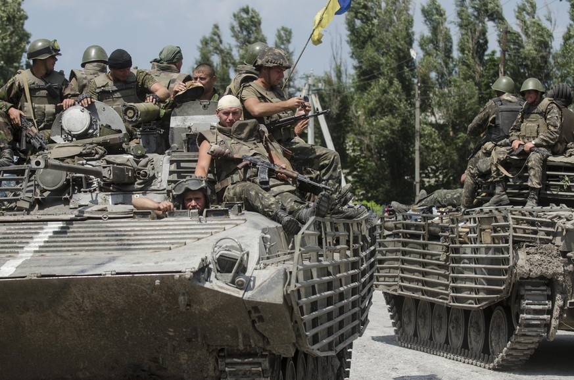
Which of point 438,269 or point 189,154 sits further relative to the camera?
point 438,269

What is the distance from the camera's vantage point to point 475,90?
34031 millimetres

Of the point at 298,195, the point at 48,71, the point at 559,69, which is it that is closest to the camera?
the point at 298,195

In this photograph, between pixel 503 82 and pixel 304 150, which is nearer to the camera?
pixel 304 150

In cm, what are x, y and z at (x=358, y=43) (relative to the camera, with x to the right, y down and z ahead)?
(276, -571, 3994)

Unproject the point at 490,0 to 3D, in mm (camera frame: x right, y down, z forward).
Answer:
(6825, -6352, 34438)

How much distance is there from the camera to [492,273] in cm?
1357

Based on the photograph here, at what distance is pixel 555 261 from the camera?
1272 centimetres

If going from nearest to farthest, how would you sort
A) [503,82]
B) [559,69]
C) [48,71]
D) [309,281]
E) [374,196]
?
1. [309,281]
2. [48,71]
3. [503,82]
4. [559,69]
5. [374,196]

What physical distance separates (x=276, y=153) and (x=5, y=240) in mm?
3264

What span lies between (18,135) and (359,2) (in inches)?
1108

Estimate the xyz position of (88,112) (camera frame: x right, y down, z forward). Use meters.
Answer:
(-2.21, -0.87, 11.44)

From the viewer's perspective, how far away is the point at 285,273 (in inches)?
303

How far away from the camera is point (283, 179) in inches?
408

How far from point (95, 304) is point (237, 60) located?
37.3m

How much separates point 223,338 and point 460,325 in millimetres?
7961

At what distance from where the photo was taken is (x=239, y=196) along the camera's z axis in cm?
997

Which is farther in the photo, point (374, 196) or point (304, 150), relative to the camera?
point (374, 196)

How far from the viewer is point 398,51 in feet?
125

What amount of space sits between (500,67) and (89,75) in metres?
19.3

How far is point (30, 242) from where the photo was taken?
28.3ft

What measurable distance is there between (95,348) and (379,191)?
30.9 m

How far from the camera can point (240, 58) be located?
43.4m
